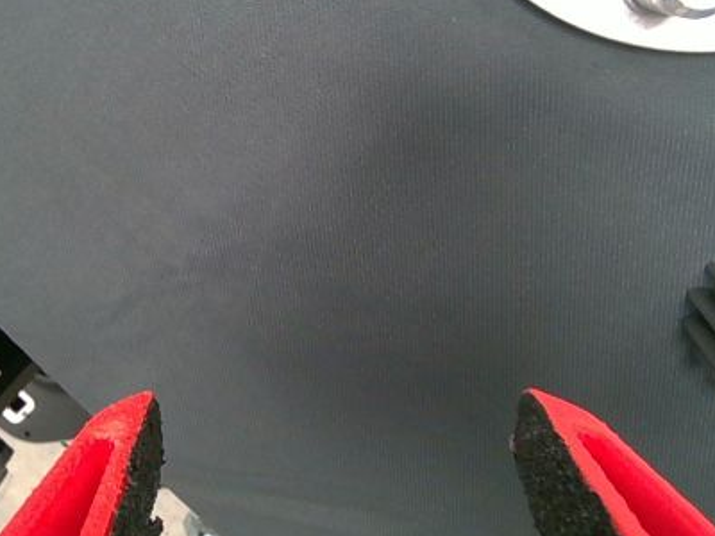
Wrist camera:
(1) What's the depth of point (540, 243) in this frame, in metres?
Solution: 0.188 m
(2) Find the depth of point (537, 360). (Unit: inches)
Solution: 8.0 in
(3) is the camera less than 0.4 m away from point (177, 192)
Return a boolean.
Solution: true
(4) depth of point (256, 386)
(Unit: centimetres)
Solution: 21.4 cm
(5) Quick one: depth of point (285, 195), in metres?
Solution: 0.188 m
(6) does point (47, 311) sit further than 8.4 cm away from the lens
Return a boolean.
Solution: true
